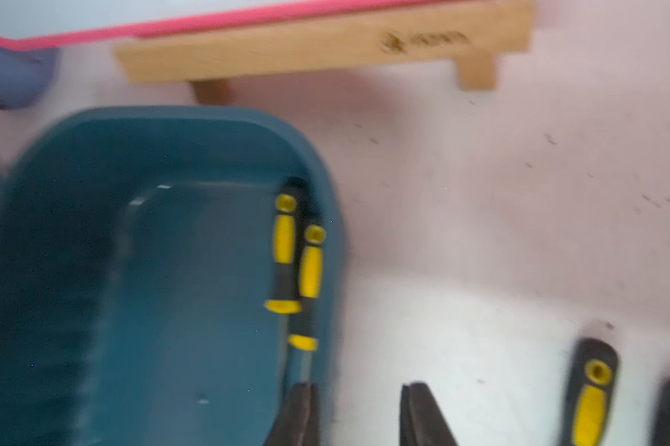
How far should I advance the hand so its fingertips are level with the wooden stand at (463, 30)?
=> 0.10 meters.
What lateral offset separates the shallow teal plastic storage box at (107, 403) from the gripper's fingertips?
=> Left: 0.14 meters.
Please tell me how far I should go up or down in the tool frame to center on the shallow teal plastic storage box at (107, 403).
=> Down: 0.10 meters.
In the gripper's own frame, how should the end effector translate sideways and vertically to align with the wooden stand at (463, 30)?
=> Right: 0.04 meters, up: 0.07 meters.
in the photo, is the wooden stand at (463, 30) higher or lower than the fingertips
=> Higher.
